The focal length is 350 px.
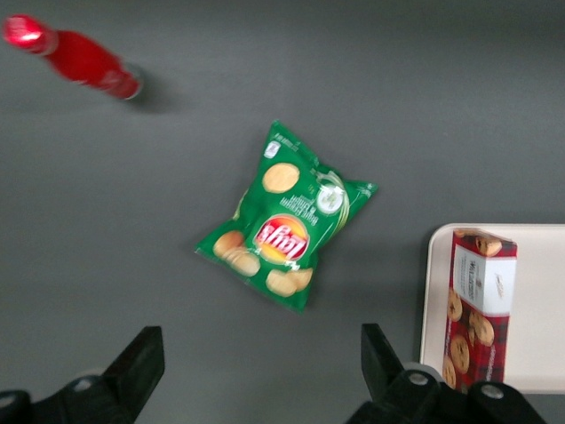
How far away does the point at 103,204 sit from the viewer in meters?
0.503

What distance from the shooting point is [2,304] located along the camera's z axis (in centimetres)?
52.6

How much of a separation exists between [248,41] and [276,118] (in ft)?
0.359

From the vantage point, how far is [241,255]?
440mm

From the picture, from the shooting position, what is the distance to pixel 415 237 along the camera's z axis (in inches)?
20.02

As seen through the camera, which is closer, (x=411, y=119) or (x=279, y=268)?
(x=279, y=268)

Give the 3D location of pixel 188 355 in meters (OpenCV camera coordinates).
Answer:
(-0.147, 0.225, 0.537)

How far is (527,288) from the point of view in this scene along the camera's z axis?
0.518 meters

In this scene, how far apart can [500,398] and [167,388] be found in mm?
565

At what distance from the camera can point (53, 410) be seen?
99 mm

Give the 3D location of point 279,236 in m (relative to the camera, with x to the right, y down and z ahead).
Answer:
(-0.004, 0.031, 0.425)

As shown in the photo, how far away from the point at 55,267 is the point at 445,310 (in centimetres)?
59.5

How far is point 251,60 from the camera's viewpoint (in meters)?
0.474

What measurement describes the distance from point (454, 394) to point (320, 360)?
47.0cm

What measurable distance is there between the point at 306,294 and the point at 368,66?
324mm

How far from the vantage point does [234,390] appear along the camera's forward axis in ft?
1.790

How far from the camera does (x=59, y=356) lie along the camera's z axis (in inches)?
21.19

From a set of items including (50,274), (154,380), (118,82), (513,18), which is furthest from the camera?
(50,274)

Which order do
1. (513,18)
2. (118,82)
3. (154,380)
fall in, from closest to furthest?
1. (154,380)
2. (118,82)
3. (513,18)

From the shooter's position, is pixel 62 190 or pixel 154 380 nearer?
pixel 154 380

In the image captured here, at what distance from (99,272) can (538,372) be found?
27.60 inches

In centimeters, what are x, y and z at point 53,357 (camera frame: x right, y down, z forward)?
(-36.0, 22.9, 53.8)
